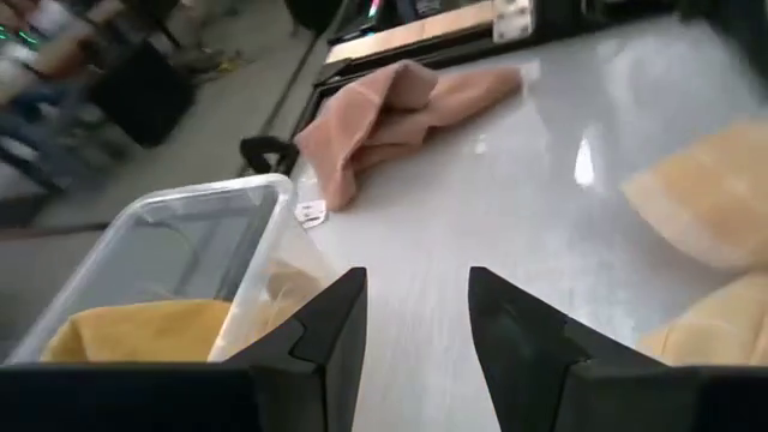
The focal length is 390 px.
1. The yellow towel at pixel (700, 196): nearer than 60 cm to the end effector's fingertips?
Yes
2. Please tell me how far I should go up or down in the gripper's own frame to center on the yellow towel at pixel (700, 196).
2.2 cm down
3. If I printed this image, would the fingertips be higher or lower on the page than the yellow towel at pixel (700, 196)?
Lower
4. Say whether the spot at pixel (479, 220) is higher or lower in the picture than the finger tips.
Higher
